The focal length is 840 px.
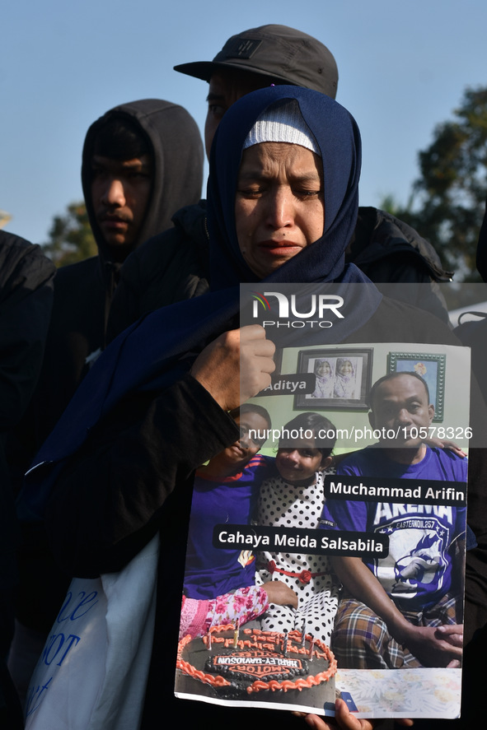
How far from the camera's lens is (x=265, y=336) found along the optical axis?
5.68 ft

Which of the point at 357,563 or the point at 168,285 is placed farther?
the point at 168,285

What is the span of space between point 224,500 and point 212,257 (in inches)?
24.8

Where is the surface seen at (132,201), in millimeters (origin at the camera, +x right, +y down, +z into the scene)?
(-460, -679, 3490)

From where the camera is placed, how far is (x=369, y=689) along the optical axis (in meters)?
1.53

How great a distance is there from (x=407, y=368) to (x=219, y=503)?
1.48ft

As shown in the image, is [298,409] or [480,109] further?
[480,109]

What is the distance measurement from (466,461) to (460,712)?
47 cm

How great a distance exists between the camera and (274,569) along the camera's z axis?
5.26ft

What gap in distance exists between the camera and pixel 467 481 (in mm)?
1628

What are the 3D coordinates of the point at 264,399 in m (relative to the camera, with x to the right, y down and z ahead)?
(0.04, 0.07, 1.68)

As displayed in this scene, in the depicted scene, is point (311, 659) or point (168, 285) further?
point (168, 285)

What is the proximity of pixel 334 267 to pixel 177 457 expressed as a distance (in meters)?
0.58

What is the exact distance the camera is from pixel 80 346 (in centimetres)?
329

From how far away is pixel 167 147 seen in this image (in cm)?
356

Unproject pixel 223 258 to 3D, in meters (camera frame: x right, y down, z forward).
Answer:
(-0.05, -0.25, 1.96)

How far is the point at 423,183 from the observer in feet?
63.8

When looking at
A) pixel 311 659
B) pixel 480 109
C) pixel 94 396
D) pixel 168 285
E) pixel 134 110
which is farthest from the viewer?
pixel 480 109

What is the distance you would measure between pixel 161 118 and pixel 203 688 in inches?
105

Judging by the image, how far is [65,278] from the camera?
11.7ft

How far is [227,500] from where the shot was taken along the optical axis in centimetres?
165

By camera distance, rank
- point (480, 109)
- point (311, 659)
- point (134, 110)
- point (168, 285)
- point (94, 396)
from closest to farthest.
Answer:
point (311, 659), point (94, 396), point (168, 285), point (134, 110), point (480, 109)

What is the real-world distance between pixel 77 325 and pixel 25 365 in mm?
608
